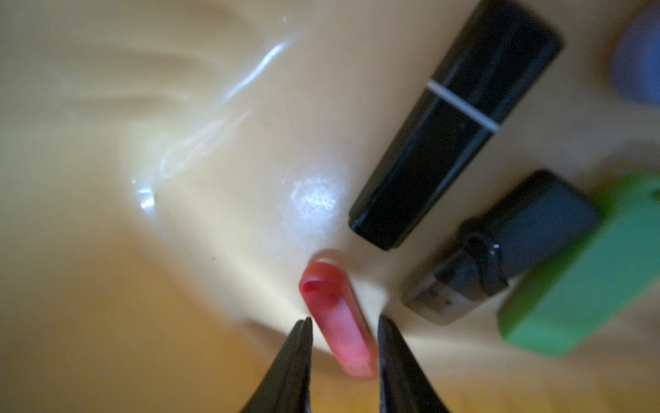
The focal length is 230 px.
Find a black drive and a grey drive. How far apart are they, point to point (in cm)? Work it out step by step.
Black drive: pixel (446, 142), depth: about 5.5 cm
Grey drive: pixel (499, 251), depth: about 6.4 cm
Difference across the image: about 3.2 cm
Depth difference = 6.4 - 5.5 = 0.9 cm
Total distance = sqrt(difference across the image^2 + depth difference^2) = sqrt(3.2^2 + 0.9^2) = 3.3 cm
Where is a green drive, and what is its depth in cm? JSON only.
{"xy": [578, 285], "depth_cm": 6.3}
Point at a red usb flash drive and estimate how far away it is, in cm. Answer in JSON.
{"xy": [338, 321], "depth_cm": 8.5}
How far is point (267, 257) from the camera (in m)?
0.089
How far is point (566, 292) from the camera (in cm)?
6.5
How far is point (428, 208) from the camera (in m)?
0.064
